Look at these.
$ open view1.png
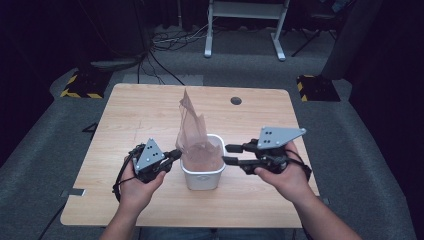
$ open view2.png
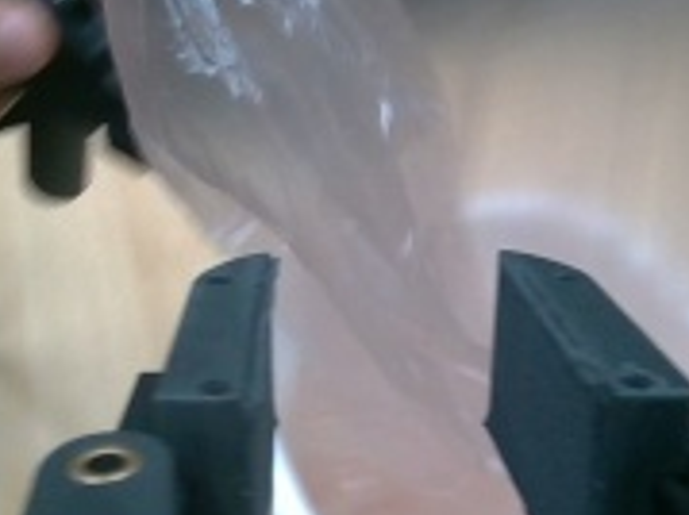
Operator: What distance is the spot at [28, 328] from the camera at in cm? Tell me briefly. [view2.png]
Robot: Somewhere near 43.9 cm.
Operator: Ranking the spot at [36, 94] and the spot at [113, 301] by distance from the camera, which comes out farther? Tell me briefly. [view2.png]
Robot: I think the spot at [113, 301].
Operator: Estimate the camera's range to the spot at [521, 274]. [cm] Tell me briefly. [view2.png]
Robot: About 10.8 cm from the camera.
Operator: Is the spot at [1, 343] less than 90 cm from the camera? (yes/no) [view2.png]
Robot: yes
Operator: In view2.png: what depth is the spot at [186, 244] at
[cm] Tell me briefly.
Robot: 49.0 cm from the camera.
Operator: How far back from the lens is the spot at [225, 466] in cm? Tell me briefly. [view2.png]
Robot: Close to 7.5 cm.
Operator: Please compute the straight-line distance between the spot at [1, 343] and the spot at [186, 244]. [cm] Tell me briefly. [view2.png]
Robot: Around 11.8 cm, point to point.
